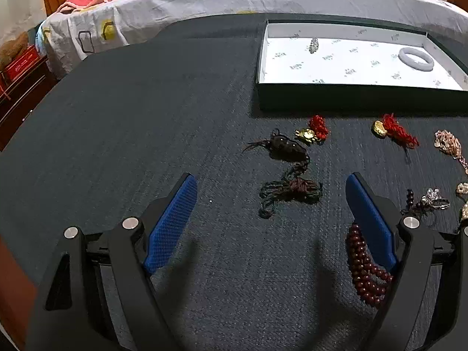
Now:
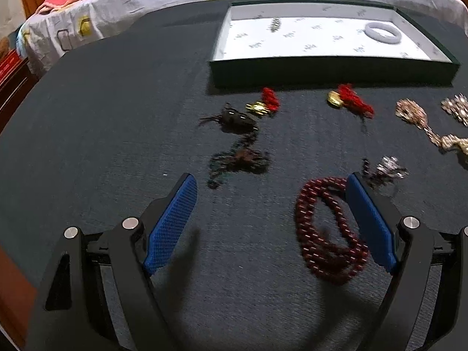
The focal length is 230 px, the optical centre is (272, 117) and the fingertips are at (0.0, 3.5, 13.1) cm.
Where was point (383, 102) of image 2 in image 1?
[422, 132]
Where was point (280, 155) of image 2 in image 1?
[330, 185]
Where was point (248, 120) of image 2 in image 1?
[298, 147]
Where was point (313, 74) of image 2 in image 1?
[358, 102]
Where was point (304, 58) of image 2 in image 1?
[350, 86]
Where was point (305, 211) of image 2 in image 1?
[359, 242]
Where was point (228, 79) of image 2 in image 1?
[275, 102]
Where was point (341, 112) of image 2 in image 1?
[385, 142]
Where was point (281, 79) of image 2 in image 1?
[327, 105]
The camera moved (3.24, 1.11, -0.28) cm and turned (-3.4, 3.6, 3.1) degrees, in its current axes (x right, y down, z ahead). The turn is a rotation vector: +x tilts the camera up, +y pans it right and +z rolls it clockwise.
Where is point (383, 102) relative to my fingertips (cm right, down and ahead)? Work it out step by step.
Match in image 1: (422, 132)
Lens distortion: too large to triangulate
Estimated depth ~ 22.7 cm
Right of the camera ~ 12.1 cm
Down from the camera ~ -1.6 cm
Offset = (right, down, depth) - fingertips = (12.1, -1.6, 22.7) - (0.0, 3.5, 13.1) = (12.1, -5.1, 9.6) cm
Would closing now pinch that exact spot? no
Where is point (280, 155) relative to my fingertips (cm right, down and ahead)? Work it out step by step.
Match in image 1: (330, 185)
Lens distortion: too large to triangulate
Estimated depth ~ 18.3 cm
Right of the camera = (x - centre x) * depth / focal length = (280 - 272) * 18.3 / 230 = 0.6 cm
Down from the camera = (y - centre y) * depth / focal length = (155 - 117) * 18.3 / 230 = 3.0 cm
Offset = (right, down, depth) - fingertips = (0.6, 3.0, 18.3) - (0.0, 3.5, 13.1) = (0.6, -0.5, 5.2) cm
Would closing now pinch that exact spot? no
